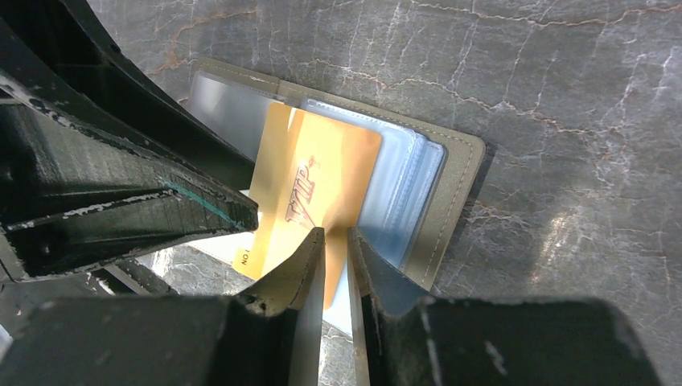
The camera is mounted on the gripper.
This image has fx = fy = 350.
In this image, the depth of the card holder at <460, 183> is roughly 13.7 cm.
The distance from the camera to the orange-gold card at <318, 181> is 15.3 cm.
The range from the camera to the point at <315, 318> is 9.7 cm.
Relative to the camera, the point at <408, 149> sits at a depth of 13.7 cm.
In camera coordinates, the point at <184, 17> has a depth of 20.3 cm.
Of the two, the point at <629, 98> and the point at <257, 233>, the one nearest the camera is the point at <629, 98>.
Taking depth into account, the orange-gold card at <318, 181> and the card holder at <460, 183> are 6.0 cm apart.
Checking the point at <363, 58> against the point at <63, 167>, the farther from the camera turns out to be the point at <363, 58>.
